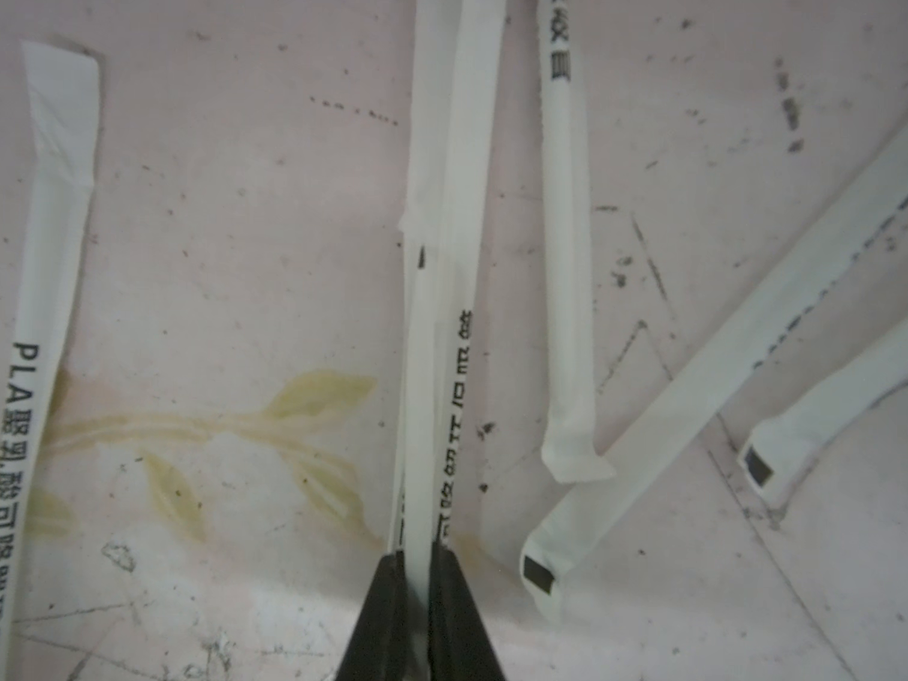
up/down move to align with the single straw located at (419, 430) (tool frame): 1.1 in up
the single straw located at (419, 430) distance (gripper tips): 1.3 in
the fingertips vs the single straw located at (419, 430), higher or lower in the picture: lower
